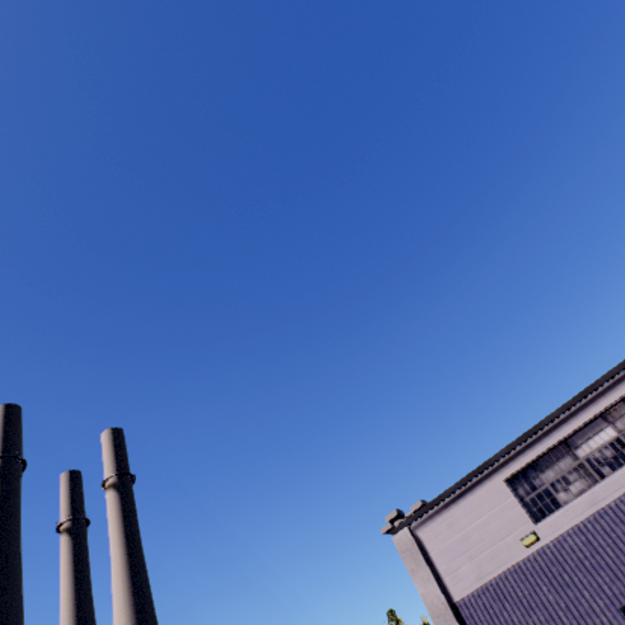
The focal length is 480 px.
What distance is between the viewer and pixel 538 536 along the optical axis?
13.5m

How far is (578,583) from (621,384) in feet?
18.2

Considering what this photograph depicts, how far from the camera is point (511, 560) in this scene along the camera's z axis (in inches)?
542

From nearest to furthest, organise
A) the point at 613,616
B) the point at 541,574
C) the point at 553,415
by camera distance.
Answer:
the point at 613,616 → the point at 541,574 → the point at 553,415

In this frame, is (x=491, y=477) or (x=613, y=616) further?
(x=491, y=477)

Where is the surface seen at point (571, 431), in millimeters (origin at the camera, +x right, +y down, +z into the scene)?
(7650, 3532, 14078)

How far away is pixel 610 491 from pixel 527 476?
7.22 feet

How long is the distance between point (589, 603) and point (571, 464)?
350 cm

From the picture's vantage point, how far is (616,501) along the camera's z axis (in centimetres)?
1277

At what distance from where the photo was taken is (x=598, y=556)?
12571 millimetres

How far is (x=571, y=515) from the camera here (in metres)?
13.3

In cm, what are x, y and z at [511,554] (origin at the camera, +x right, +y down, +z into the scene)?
(578, 706, 1383)

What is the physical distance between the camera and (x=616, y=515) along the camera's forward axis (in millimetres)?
12660

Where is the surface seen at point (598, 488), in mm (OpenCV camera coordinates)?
(7907, 4885, 13139)

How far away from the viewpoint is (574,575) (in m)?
12.7

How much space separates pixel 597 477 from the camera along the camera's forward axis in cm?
1338

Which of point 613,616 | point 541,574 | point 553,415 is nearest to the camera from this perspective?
point 613,616

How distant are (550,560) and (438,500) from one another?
3.51 meters

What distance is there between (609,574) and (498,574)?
2.85m

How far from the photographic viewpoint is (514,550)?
13.8 m

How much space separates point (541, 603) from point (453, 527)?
2.99 metres

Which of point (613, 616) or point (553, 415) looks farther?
point (553, 415)

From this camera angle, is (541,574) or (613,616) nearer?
(613,616)
